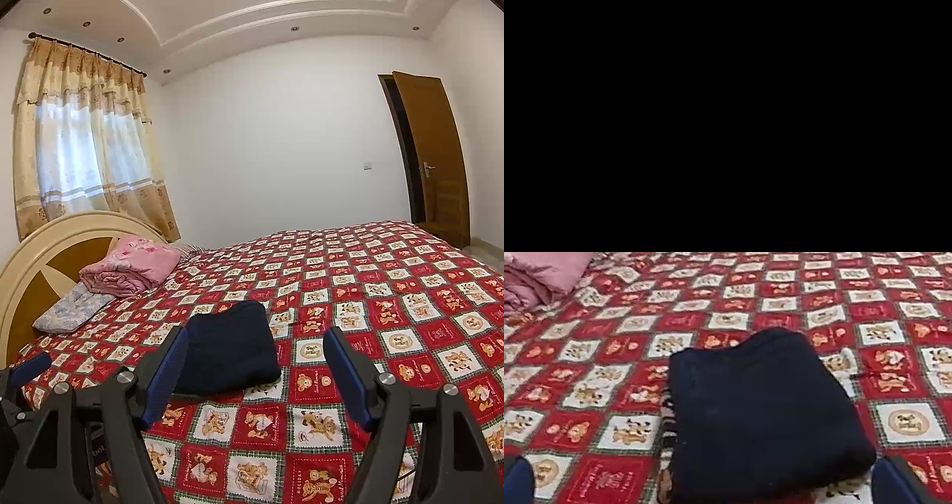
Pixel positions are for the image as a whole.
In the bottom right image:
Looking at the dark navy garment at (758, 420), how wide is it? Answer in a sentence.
The real-world width of the dark navy garment at (758, 420) is close to 222 mm.
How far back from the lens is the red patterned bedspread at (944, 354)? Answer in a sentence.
The distance from the camera to the red patterned bedspread at (944, 354) is 563 mm.
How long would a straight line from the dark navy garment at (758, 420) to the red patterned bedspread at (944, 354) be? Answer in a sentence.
The segment joining the dark navy garment at (758, 420) and the red patterned bedspread at (944, 354) has a length of 365 mm.
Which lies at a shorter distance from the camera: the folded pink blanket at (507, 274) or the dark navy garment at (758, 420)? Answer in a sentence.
For the folded pink blanket at (507, 274) versus the dark navy garment at (758, 420), closer to the camera is the dark navy garment.
